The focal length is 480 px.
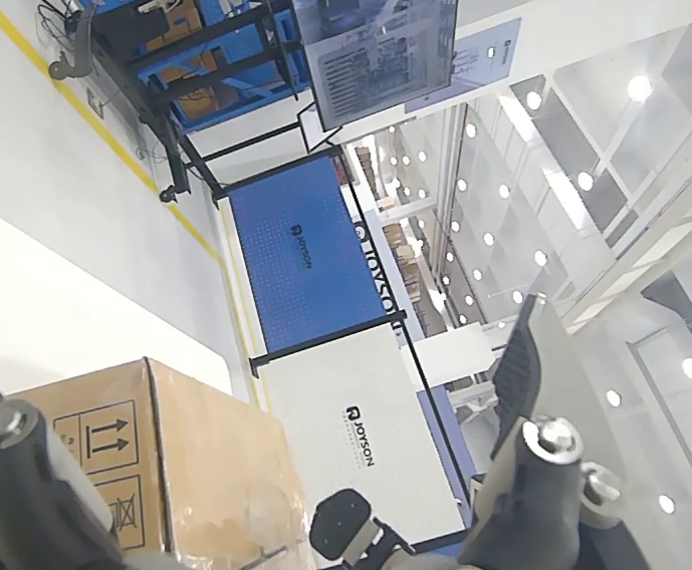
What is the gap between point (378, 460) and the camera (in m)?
3.05

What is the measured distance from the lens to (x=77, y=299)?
1.558 ft

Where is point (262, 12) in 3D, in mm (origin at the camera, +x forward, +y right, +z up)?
(2278, -401, 1329)

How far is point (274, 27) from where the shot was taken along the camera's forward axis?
2.34 meters

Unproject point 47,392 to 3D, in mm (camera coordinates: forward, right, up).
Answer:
(248, -165, -60)

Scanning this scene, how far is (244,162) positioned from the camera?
3.75m

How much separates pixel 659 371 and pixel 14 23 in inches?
255.09

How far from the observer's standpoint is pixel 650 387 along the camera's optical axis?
571.4 cm

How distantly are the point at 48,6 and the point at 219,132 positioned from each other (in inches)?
58.43

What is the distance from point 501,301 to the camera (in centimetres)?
628.7

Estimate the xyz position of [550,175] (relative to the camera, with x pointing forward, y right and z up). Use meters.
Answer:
(5.597, 2.288, 1.232)

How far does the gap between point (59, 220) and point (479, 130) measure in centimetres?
551.4

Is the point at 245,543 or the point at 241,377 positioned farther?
the point at 241,377

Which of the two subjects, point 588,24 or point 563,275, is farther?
point 563,275

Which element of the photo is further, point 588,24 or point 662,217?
point 662,217

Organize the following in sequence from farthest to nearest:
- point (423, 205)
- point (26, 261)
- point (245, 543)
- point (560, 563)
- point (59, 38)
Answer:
1. point (423, 205)
2. point (59, 38)
3. point (26, 261)
4. point (245, 543)
5. point (560, 563)

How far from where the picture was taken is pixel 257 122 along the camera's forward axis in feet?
11.14

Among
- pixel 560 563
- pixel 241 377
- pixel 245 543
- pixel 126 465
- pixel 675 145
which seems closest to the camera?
pixel 560 563

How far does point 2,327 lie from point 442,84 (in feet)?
9.57

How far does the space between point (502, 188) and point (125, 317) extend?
624.2 centimetres

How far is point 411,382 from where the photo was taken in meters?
3.20

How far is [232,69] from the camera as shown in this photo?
2.64m

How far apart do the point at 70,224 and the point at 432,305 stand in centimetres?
474.1
